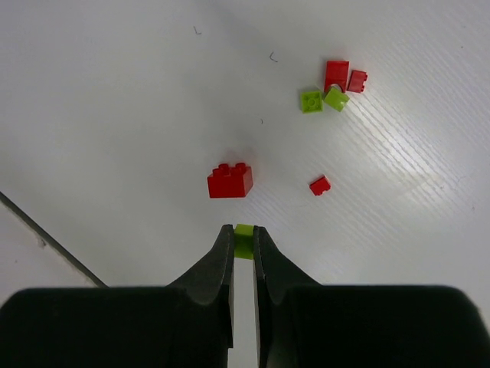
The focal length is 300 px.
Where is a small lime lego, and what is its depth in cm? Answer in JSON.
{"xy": [311, 103], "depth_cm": 23.9}
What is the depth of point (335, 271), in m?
0.289
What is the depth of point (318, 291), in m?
0.038
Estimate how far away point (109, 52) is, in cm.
27.0
